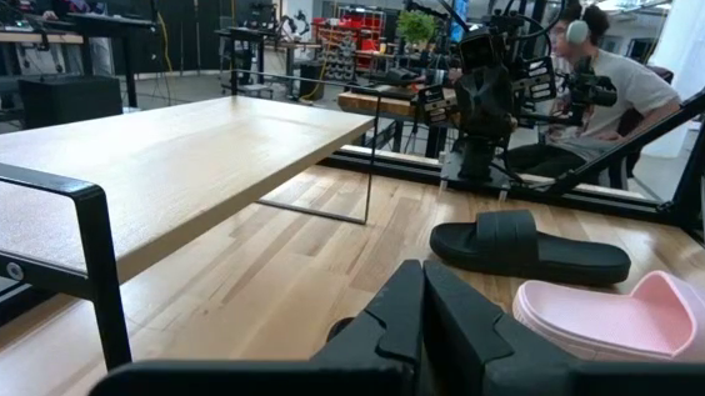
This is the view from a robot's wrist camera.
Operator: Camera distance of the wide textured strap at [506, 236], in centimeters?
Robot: It's about 47.7 centimeters away.
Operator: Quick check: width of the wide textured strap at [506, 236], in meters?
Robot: Best guess: 0.069 meters.
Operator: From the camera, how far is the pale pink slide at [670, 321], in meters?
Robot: It's roughly 0.363 meters from the lens.
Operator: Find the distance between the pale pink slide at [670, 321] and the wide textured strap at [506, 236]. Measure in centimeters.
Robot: About 17.8 centimeters apart.
